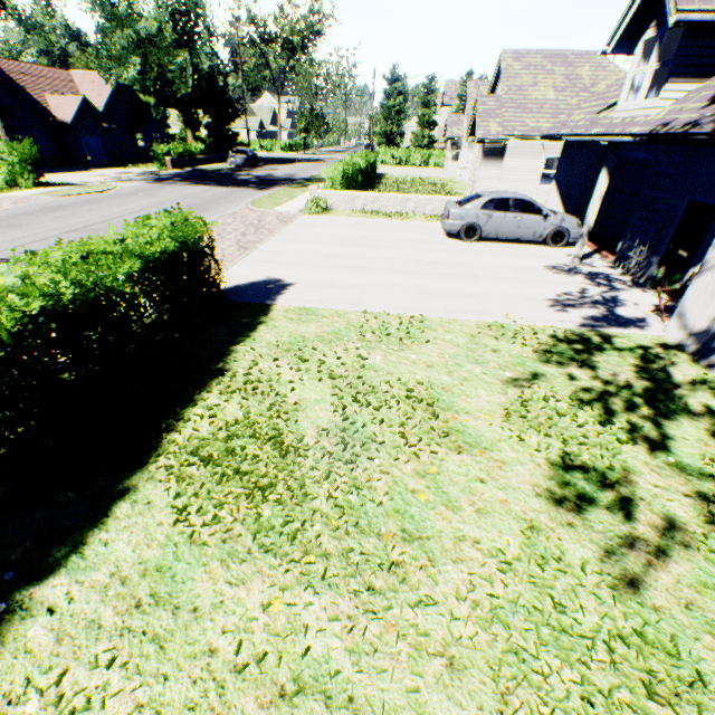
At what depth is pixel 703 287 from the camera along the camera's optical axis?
6371mm

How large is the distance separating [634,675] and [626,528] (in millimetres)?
1327

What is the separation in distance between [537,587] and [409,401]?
2.60 m

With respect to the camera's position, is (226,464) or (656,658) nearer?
(656,658)

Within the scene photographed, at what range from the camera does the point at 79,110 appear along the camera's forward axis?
3114 centimetres

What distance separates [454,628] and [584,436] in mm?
3032

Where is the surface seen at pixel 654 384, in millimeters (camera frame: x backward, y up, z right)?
(-5707, -437, 4735)

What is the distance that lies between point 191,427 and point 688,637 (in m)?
5.19

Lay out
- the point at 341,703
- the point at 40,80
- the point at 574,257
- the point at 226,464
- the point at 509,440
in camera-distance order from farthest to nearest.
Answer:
the point at 40,80 > the point at 574,257 > the point at 509,440 > the point at 226,464 > the point at 341,703

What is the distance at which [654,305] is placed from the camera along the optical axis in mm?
8477

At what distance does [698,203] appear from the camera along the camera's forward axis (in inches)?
324

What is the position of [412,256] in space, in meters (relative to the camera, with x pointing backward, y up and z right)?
(-11.32, 3.20, 1.75)

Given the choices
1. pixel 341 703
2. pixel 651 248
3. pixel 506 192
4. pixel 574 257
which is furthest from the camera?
pixel 506 192

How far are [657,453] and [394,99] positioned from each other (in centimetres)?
6550

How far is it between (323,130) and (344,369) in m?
80.2

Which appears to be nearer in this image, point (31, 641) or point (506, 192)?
point (31, 641)

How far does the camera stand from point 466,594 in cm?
300

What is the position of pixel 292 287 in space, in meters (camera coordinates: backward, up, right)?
(-8.73, 1.70, -1.60)

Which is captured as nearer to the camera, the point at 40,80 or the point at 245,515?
the point at 245,515

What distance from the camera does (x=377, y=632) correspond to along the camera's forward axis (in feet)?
9.02

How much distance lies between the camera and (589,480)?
4.04 metres

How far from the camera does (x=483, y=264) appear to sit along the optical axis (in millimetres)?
10852

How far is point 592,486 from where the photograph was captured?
398 centimetres
